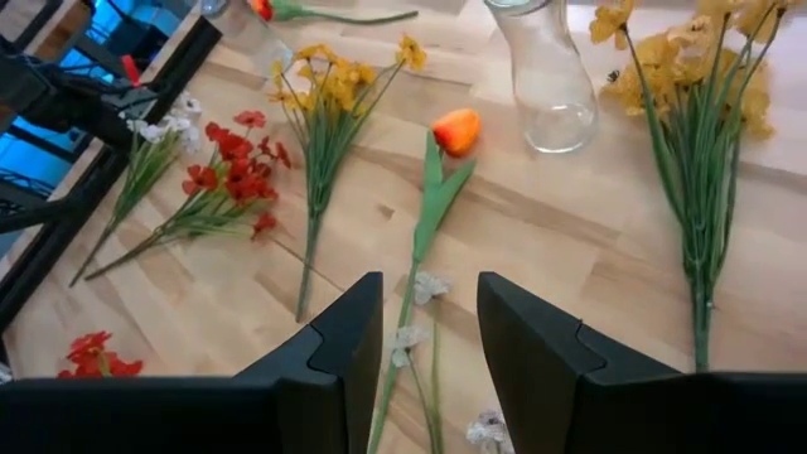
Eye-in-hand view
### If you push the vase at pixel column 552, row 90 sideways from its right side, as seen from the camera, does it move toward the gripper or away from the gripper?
toward the gripper

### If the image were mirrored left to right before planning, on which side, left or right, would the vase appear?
left

